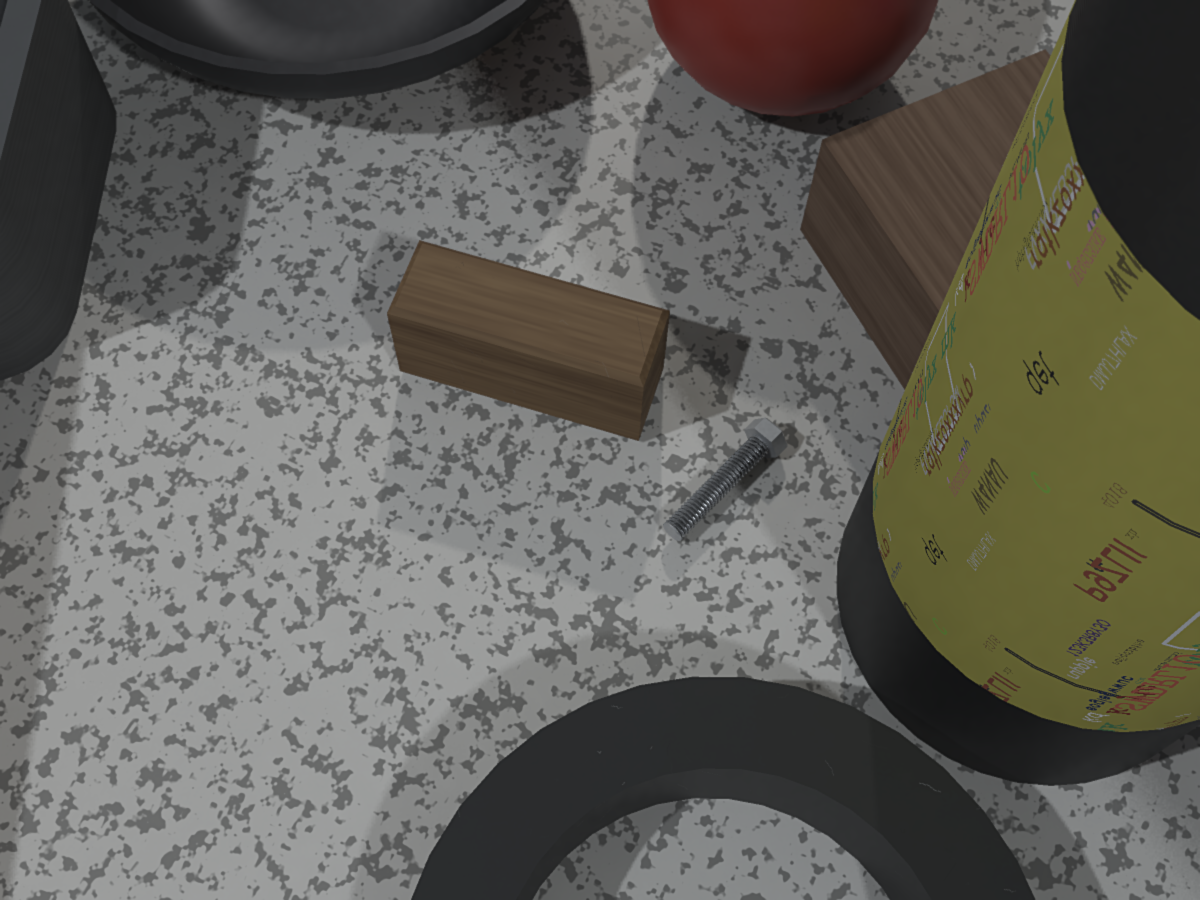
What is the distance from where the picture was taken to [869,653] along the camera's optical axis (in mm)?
275

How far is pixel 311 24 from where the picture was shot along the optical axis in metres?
0.35

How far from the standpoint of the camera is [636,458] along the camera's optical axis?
303mm

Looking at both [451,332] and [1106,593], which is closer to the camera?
[1106,593]

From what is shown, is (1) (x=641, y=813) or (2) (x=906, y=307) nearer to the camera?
(1) (x=641, y=813)

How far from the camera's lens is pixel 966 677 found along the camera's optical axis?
0.24 m

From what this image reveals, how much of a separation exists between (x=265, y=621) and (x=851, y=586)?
114 mm

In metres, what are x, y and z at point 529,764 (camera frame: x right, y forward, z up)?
(-0.012, 0.251, -0.054)

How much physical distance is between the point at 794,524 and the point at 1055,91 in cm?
14.9

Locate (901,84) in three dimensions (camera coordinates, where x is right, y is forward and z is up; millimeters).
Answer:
(71, 346, 86)

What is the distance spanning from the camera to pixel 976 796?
0.27m

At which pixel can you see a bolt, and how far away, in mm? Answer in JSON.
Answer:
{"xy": [728, 475], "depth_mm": 295}

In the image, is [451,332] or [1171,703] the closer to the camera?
[1171,703]

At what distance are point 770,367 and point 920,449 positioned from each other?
0.309ft

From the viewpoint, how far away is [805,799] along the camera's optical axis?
0.26 metres

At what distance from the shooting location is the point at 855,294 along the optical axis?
31.4 cm

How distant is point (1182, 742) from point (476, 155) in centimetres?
19.4

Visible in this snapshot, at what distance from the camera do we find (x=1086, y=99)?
0.490 feet
